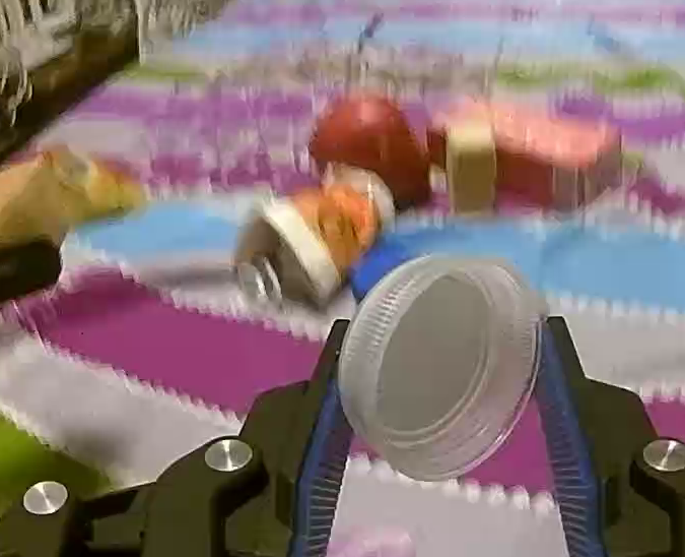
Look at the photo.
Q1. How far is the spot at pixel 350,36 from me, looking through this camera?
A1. 659mm

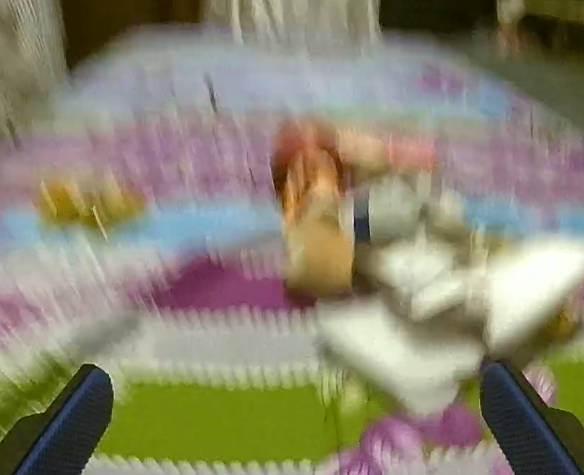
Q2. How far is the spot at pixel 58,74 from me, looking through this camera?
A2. 1724mm

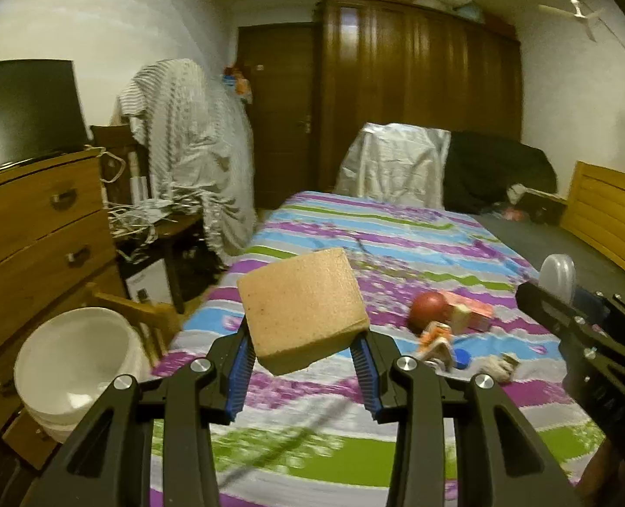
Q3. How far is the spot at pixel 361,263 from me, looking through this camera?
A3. 651mm

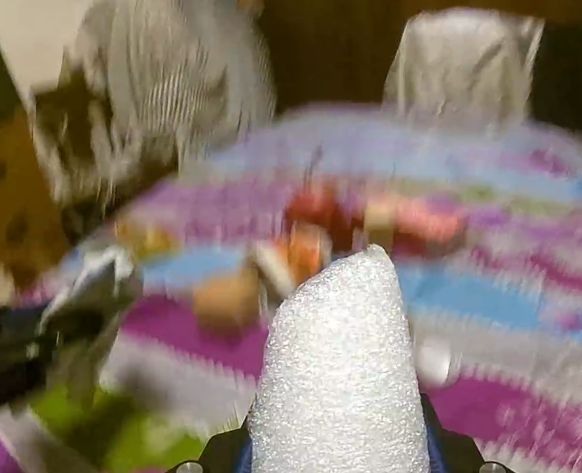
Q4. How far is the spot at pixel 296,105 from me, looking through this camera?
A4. 2644mm

